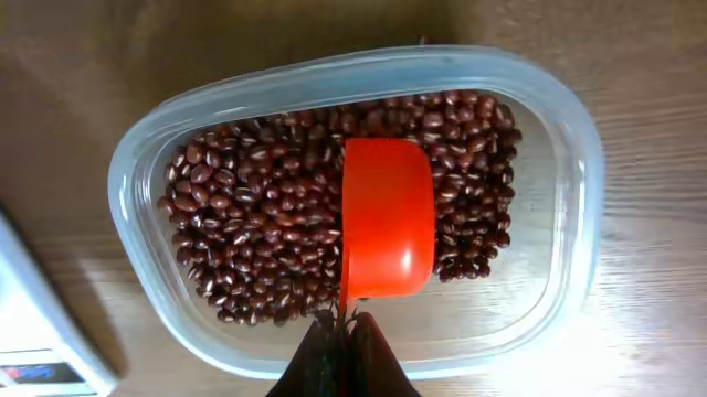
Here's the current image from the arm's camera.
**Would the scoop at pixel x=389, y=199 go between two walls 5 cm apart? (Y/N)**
Y.

